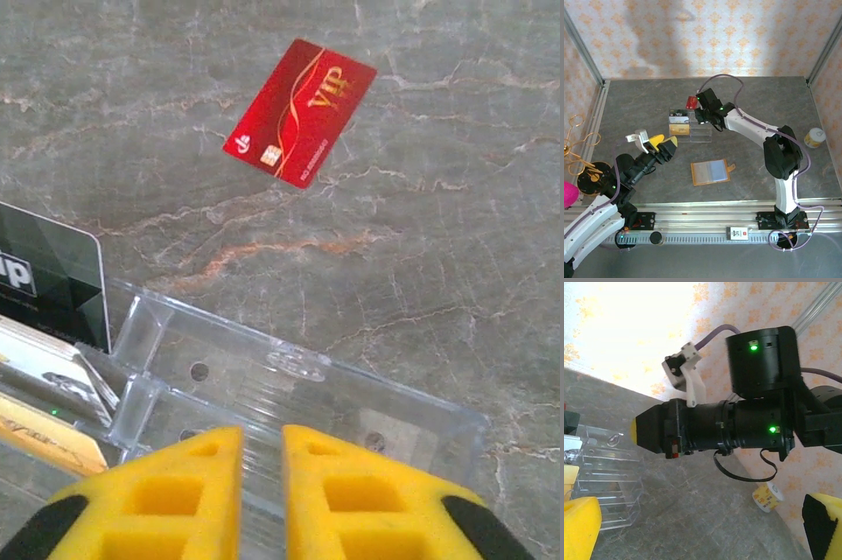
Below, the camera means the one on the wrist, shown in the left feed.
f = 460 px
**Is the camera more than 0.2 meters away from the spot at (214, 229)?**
yes

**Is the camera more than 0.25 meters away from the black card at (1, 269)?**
no

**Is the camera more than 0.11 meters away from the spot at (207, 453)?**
no

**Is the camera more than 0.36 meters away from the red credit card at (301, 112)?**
no

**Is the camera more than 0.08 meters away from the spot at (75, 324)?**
yes

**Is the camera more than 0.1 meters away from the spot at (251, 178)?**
yes

